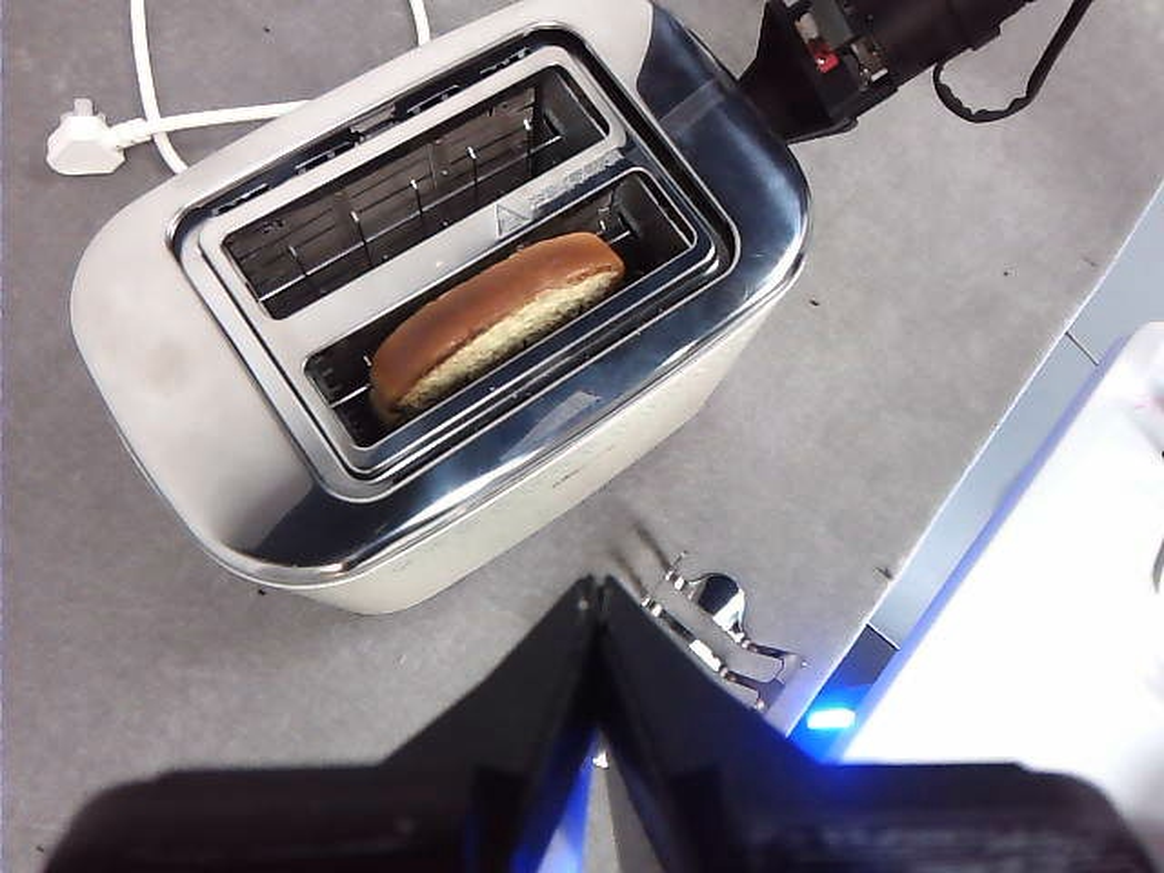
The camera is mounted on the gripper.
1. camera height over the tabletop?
Approximately 44.6 cm
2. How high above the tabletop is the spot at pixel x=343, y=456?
Approximately 18.3 cm
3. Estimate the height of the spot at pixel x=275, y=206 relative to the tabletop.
Approximately 18.1 cm
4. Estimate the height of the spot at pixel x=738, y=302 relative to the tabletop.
Approximately 18.2 cm
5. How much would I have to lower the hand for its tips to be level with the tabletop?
Approximately 31.1 cm
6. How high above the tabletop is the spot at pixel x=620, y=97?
Approximately 18.1 cm
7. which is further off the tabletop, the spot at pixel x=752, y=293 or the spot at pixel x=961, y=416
The spot at pixel x=752, y=293
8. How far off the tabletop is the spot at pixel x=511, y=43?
Approximately 18.0 cm
